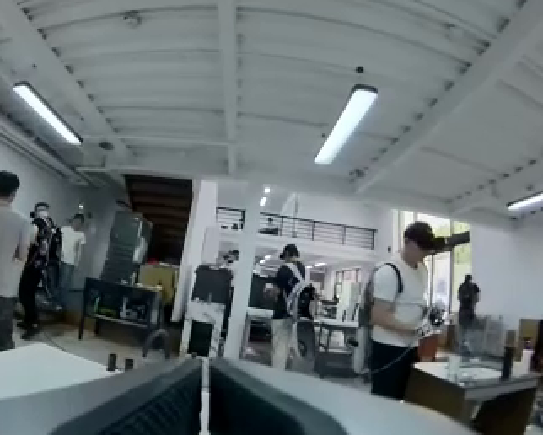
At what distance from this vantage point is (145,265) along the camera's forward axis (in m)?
3.269

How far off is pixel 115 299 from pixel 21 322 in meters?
1.304

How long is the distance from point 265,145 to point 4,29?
9.574 ft

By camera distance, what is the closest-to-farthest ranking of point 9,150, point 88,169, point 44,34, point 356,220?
point 44,34 < point 9,150 < point 88,169 < point 356,220

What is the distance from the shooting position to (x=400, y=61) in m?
1.742

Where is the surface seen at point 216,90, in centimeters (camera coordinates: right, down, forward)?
(-46.2, -117.8, 217.9)

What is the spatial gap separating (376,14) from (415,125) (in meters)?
1.255

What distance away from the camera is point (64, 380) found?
0.728 metres

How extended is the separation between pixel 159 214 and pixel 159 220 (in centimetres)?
8.9

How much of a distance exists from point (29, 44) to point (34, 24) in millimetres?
173

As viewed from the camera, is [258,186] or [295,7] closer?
[295,7]

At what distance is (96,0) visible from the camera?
46.52 inches

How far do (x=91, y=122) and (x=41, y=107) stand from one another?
0.725 meters

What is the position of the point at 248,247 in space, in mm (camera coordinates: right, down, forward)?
(-297, 397, 3411)

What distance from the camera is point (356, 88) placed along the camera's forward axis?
5.706 feet

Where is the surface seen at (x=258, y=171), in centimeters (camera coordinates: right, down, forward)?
(-16.7, -65.6, 360.4)

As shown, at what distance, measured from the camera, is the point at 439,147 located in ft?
8.829

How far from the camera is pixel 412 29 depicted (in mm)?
1460

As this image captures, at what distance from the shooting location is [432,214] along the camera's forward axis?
3.893 m

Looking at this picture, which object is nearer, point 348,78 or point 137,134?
point 348,78

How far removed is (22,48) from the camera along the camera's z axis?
3.994ft

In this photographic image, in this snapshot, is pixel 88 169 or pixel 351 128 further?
pixel 88 169

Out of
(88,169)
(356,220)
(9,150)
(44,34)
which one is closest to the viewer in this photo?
(44,34)
